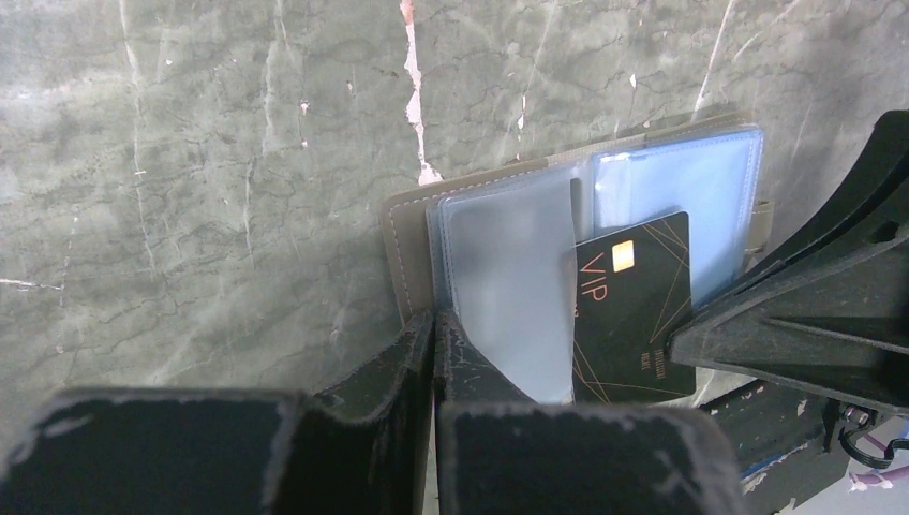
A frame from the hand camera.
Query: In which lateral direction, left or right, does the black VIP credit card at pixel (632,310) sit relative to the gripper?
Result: Right
